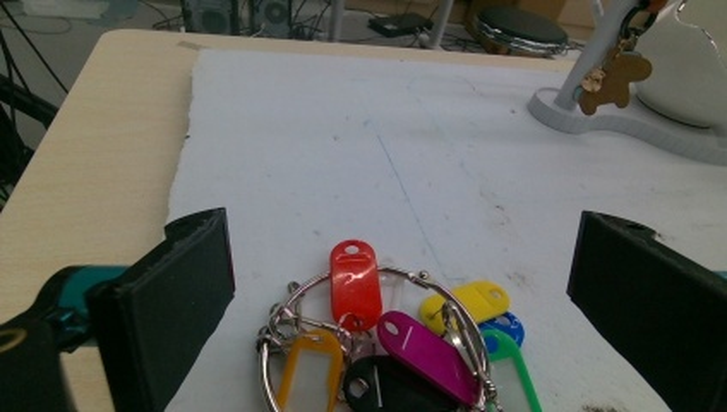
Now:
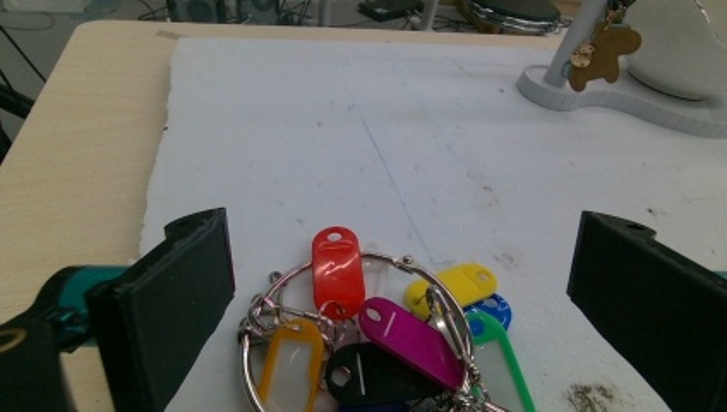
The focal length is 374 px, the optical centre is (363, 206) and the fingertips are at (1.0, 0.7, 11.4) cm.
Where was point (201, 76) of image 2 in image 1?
[222, 87]
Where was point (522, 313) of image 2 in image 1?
[534, 332]
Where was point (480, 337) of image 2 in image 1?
[494, 355]
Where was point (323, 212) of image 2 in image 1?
[339, 224]
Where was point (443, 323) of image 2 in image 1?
[458, 339]
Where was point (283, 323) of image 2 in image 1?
[302, 333]
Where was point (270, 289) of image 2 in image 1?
[288, 299]
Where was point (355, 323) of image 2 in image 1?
[372, 336]
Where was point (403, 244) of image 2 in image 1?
[418, 260]
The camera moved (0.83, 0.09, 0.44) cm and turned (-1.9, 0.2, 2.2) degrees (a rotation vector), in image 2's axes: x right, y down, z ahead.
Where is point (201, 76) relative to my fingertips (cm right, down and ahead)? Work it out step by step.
Match in image 1: (222, 87)
Lens distortion: small
Without the rotation = (222, 87) rotated by (1.9, -0.2, -2.2) degrees = (214, 79)
Shift in x = 214 - 201 = 13 px
Pixels from centre = 214 - 363 = -149 px
Depth = (focal length * move right - pixels from centre * move ahead) / shift = (374 * 0.83 - (-149) * 0.44) / 13 = (310.42 - (-65.56)) / 13 = 375.98 / 13 = 28.9 cm
Right of the camera ≈ -12.7 cm
Down from the camera ≈ -10.1 cm
Offset = (right, down, depth) - fingertips = (-12.7, -10.1, 28.9) - (1.0, 0.7, 11.4) = (-13.7, -10.8, 17.5) cm
Between the fingers? no
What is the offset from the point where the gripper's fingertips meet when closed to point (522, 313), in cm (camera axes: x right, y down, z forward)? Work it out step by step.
Match in image 1: (534, 332)
Lens distortion: small, but the parallax is too slight for a reliable depth
Depth ≈ 18.0 cm
Right of the camera = (x - centre x) * depth / focal length = (522 - 363) * 18.0 / 374 = 7.7 cm
Down from the camera = (y - centre y) * depth / focal length = (313 - 206) * 18.0 / 374 = 5.1 cm
Offset = (right, down, depth) - fingertips = (7.7, 5.1, 18.0) - (1.0, 0.7, 11.4) = (6.7, 4.4, 6.6) cm
Between the fingers? no
